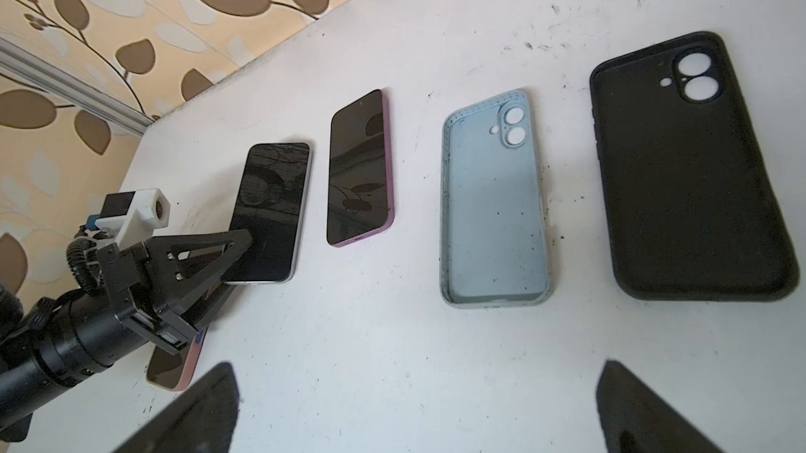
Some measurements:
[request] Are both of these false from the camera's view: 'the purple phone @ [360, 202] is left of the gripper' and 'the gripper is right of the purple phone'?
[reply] no
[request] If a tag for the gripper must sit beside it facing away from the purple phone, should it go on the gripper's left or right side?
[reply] right
